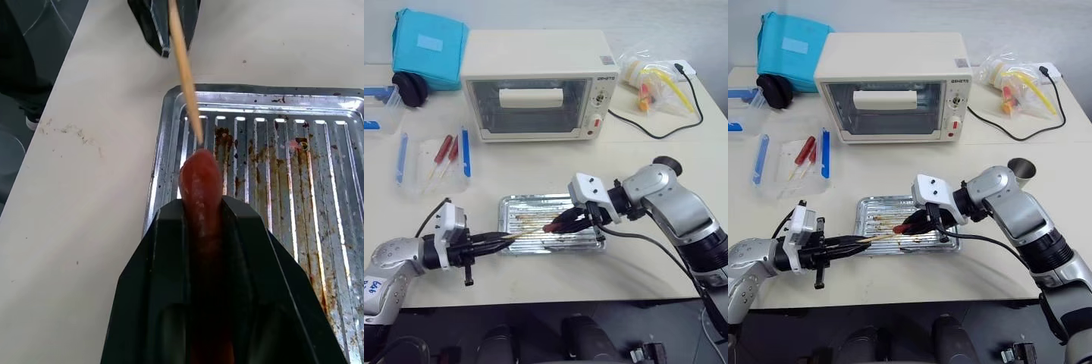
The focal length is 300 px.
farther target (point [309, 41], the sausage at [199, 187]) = point [309, 41]
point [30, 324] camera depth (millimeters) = 147
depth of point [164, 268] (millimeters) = 63
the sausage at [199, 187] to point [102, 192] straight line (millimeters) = 109
